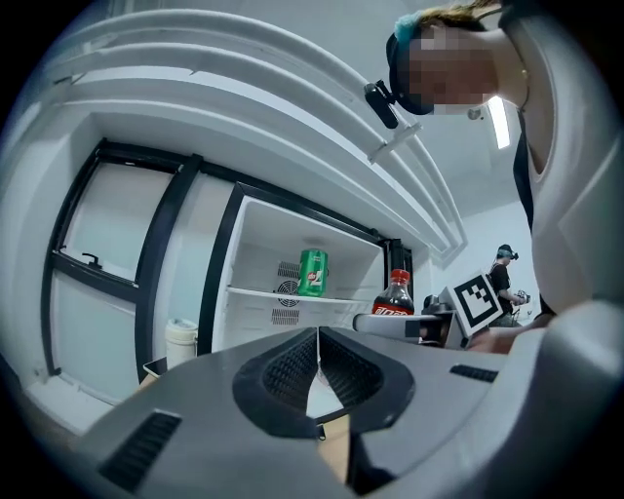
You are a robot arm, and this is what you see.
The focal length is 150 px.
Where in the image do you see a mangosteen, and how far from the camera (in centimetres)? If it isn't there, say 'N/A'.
N/A
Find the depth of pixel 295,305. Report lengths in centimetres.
Around 45.1 cm.
